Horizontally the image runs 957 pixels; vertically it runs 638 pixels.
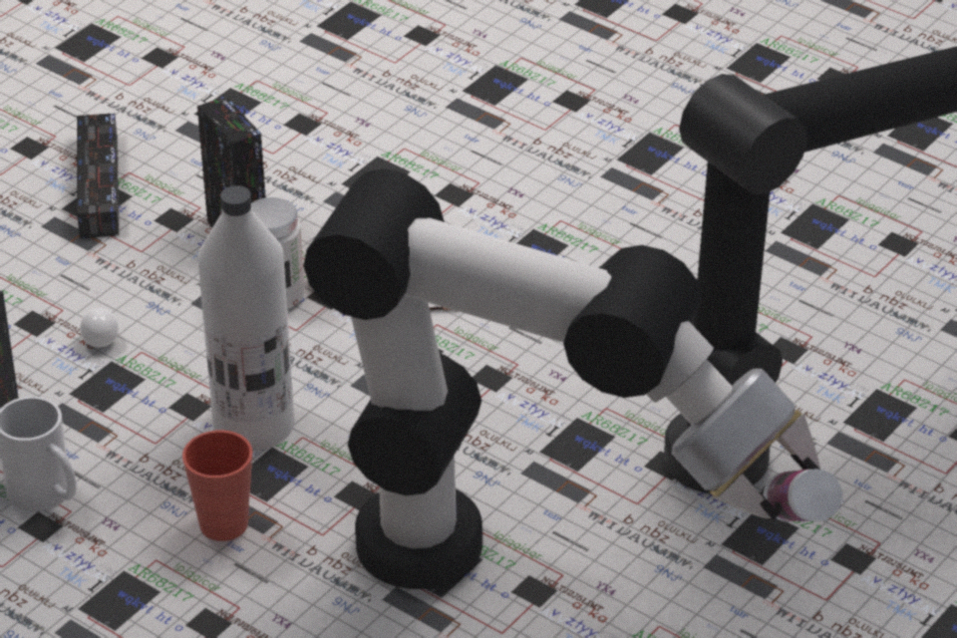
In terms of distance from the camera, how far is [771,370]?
3127mm

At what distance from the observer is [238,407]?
321.9 centimetres

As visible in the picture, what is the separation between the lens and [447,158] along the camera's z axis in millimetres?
3646

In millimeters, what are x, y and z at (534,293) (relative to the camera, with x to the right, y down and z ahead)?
(53, -24, 2852)

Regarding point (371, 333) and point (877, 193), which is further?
point (877, 193)

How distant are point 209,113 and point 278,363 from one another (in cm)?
37.8

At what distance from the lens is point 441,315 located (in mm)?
3424

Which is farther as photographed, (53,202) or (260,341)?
(53,202)

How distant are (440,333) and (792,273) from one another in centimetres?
41.1

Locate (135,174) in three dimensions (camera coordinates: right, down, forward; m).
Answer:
(-0.408, -0.171, 3.628)

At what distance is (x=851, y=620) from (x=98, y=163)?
1.089 meters

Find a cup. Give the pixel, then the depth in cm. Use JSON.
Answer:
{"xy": [219, 482], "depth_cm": 308.6}

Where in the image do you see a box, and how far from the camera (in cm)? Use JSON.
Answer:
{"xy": [97, 175], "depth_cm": 356.7}

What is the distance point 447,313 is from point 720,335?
44.2 centimetres

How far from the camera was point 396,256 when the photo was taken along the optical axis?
2844 mm

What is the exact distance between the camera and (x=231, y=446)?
123.56 inches

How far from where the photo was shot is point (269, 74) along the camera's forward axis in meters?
3.781

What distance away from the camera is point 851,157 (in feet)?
11.938
